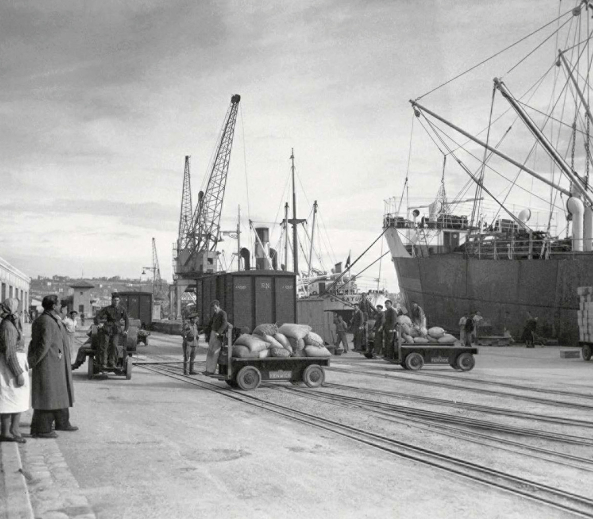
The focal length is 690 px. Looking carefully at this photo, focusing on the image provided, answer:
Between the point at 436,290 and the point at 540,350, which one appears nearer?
the point at 540,350

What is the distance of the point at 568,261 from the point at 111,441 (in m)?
27.9

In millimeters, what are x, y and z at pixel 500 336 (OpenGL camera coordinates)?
(9043, -3431, -30766)

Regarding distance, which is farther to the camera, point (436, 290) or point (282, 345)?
point (436, 290)

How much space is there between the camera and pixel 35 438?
7.91 metres

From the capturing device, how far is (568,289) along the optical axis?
103 ft

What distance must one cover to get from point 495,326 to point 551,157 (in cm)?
891

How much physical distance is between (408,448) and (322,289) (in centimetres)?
6142

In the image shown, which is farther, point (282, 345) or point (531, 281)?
point (531, 281)

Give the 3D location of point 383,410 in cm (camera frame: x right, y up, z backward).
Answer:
(131, -228, -1045)

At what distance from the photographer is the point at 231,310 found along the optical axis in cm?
2381

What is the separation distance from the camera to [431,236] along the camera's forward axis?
1809 inches

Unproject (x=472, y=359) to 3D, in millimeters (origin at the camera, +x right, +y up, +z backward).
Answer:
(4513, -2563, -17766)

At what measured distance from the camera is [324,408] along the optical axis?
1073cm

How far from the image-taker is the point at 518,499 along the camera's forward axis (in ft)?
18.1

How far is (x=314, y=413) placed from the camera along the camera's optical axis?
1009cm

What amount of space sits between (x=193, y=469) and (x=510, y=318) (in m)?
29.3

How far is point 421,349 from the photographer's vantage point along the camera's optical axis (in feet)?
58.2

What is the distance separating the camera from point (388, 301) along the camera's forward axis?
60.8 ft

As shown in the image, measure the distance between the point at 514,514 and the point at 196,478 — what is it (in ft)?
8.86

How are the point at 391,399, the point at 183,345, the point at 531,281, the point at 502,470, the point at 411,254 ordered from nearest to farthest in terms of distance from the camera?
1. the point at 502,470
2. the point at 391,399
3. the point at 183,345
4. the point at 531,281
5. the point at 411,254

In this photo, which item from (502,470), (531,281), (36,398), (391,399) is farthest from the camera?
(531,281)

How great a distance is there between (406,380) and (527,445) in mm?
7607
